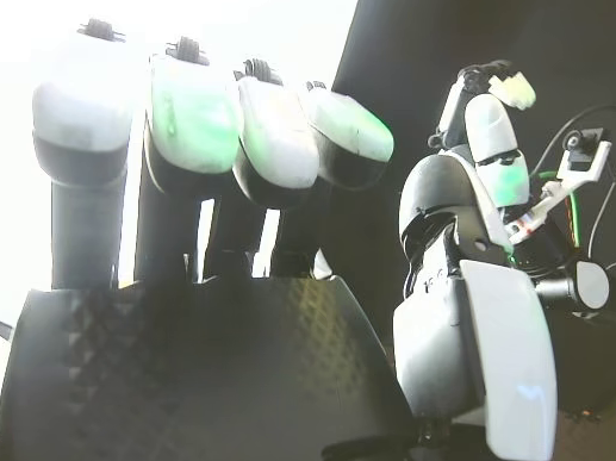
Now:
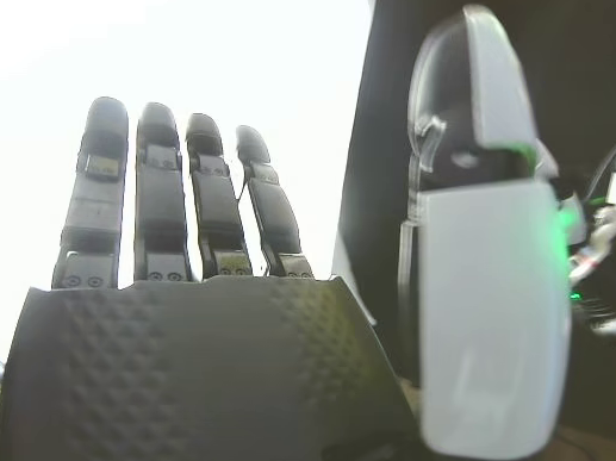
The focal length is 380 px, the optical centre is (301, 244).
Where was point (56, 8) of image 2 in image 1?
out of view
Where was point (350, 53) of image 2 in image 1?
out of view
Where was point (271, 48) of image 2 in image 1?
out of view
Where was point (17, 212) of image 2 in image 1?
out of view
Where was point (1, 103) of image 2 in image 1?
out of view
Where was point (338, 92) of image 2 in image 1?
[329, 31]
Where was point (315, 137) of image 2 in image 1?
[300, 76]
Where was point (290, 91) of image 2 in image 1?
[281, 21]
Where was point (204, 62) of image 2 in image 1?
out of view
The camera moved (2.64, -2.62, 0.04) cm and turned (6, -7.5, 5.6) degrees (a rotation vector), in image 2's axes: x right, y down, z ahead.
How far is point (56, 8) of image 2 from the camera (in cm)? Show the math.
Same point in image 1: out of view, so can't triangulate
Depth by eye ≈ 30.5 cm
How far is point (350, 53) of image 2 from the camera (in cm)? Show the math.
Same point in image 1: out of view, so can't triangulate
Depth by eye ≈ 48.5 cm
